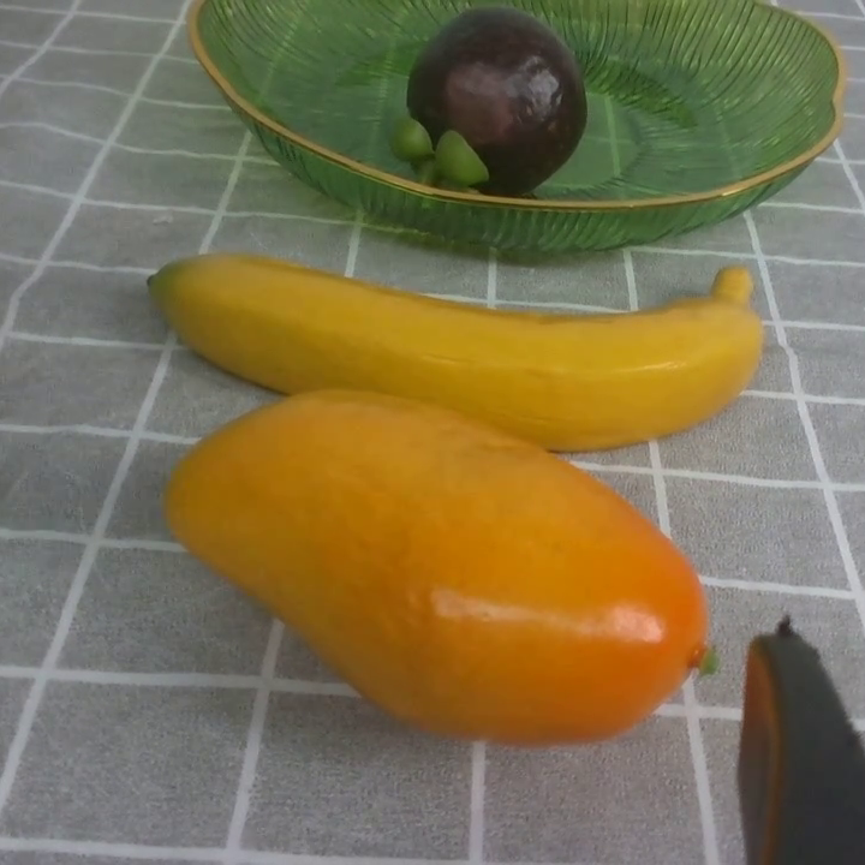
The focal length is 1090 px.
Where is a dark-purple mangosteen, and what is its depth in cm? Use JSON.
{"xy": [488, 136], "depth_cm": 36.3}
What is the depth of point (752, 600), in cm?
27.0
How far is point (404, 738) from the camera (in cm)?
23.5
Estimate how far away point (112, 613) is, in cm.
25.4
